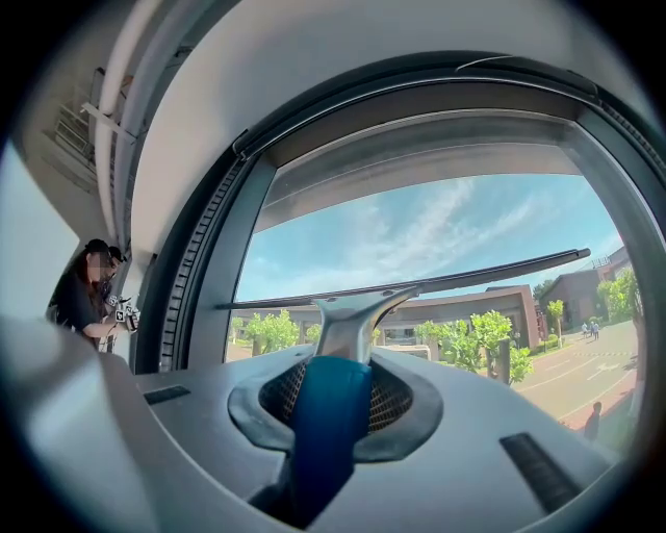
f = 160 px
Need depth of point 237,239 from the camera.
21.9 cm

Depth of point 344,316 from the viewer?
9.5 cm

Which sits in front relative to the camera, point 218,173 or point 343,361?
point 343,361

the depth at point 375,383?
7.5 cm

Tell me how far into the scene point 307,352 sits, measured from the camera.
8.8 cm

In this picture, how far from the camera is point 386,352?
8.7 cm

